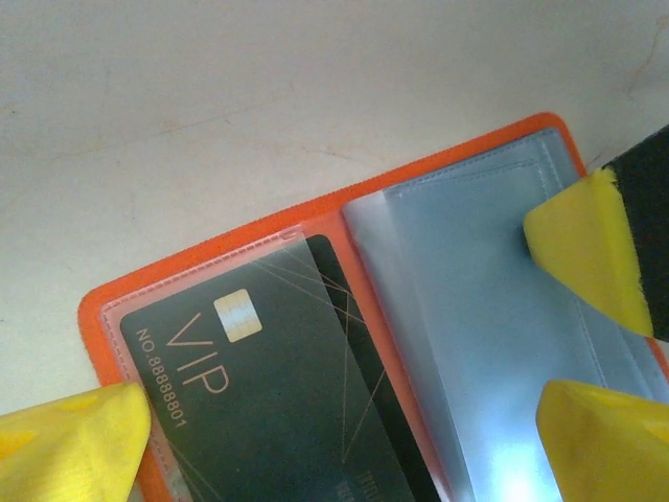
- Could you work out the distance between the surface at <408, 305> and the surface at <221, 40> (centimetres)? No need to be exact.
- 9 centimetres
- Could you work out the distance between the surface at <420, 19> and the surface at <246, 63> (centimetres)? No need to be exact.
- 5 centimetres
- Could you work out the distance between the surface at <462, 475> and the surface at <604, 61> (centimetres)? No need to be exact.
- 13 centimetres
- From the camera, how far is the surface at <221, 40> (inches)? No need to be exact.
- 4 inches
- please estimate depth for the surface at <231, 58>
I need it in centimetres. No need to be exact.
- 11 centimetres
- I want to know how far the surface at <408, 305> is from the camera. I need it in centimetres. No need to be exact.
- 11 centimetres
